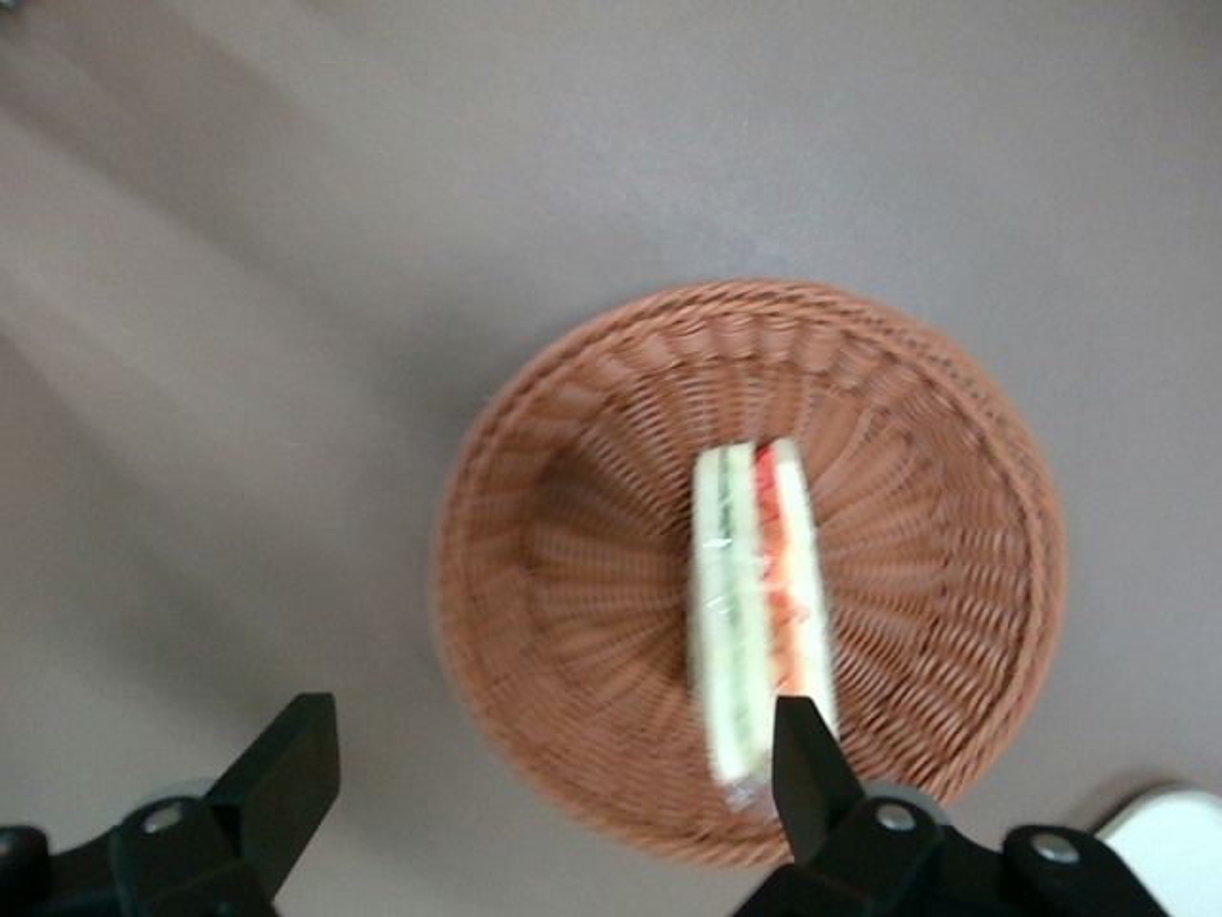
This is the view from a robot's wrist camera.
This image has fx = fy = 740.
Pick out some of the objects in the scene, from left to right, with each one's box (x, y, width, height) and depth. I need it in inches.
1. brown wicker basket: [433, 281, 632, 584], 15.4 in
2. wrapped sandwich: [689, 439, 147, 369], 12.0 in

